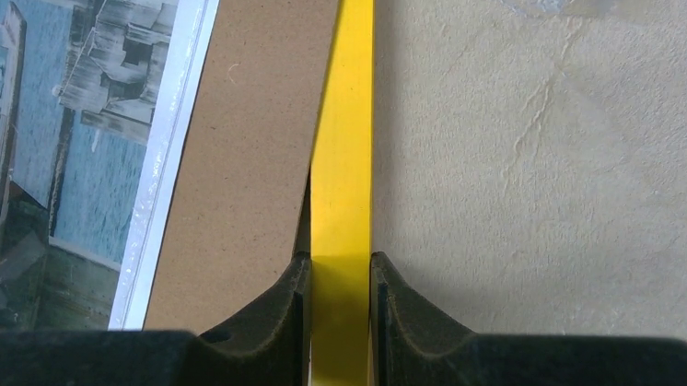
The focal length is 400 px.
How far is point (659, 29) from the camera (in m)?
0.130
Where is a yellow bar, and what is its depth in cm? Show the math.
Position in the image: (343, 142)
Edge pixels: (311, 213), (370, 214)
Apparent size = sqrt((370 - 311)^2 + (214 - 213)^2) = 59 px
True size: about 1.9 cm
Distance = focal length * true size / apparent size = 400 * 1.9 / 59 = 12.9 cm
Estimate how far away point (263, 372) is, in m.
0.058
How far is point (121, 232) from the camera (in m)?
0.162
